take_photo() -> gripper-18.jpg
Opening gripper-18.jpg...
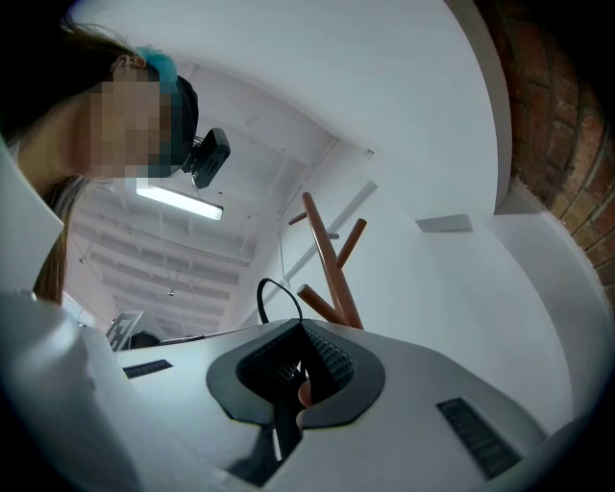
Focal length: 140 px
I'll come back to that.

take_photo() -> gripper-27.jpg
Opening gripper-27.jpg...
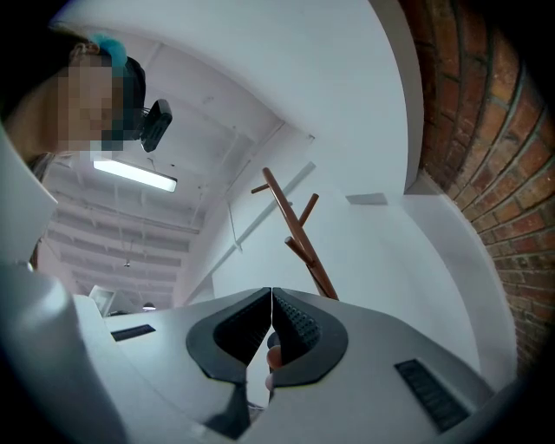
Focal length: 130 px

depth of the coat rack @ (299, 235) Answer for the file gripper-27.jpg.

0.284 m from the camera.

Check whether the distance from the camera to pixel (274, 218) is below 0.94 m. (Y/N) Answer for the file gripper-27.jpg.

N

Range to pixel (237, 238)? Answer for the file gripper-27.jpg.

It's roughly 1.524 m from the lens.

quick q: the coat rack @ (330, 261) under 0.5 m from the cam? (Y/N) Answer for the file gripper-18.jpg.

Y

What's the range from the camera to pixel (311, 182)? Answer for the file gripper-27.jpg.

Roughly 1.032 m.

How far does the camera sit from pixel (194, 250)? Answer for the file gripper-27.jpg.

Pixel (194, 250) sits about 2.792 m away.

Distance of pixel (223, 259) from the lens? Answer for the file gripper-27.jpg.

1.748 m.

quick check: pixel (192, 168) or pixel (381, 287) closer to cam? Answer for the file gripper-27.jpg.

That's pixel (381, 287).

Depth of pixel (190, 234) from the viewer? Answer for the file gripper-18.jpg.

Depth: 2.308 m.

